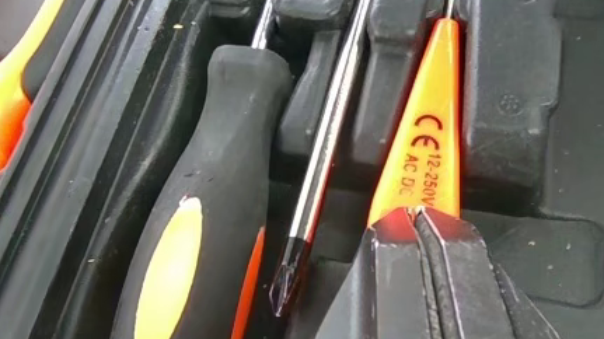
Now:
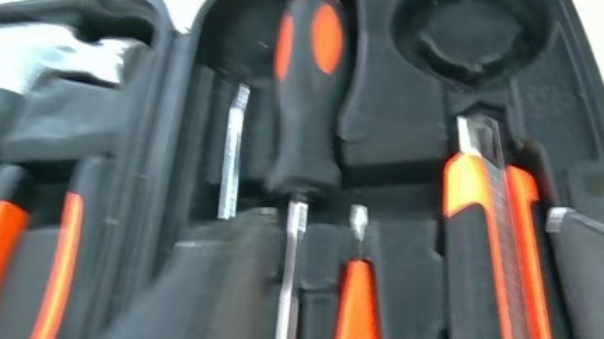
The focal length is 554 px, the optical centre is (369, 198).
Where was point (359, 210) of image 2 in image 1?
out of view
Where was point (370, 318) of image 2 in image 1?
[453, 83]
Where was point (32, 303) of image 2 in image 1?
[26, 7]
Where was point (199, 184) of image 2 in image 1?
out of view
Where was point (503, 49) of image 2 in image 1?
out of view
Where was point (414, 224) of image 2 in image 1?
out of view
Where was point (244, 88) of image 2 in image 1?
out of view
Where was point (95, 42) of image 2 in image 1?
out of view
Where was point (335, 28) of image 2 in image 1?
out of view
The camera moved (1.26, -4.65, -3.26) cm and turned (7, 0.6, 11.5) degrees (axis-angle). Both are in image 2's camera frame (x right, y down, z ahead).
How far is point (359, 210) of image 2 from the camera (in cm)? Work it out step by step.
Match in image 1: out of view, so can't triangulate
Depth: about 17.3 cm
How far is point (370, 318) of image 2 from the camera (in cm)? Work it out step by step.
Match in image 1: (453, 83)
Lens distortion: small
With the camera's turn undone = (453, 83) rotated by (-7, -0.6, -11.5) degrees = (428, 138)
Parallax in y = 138 - 318 = -180 px
Pixels from centre = 138 - 198 = -60 px
Depth = (focal length * move down - pixels from centre * move ahead) / parallax = (554 * (-4.65) - (-60) * (-3.26)) / (-180) = (-2576.1 - 195.6) / (-180) = -2771.7 / (-180) = 15.4 cm
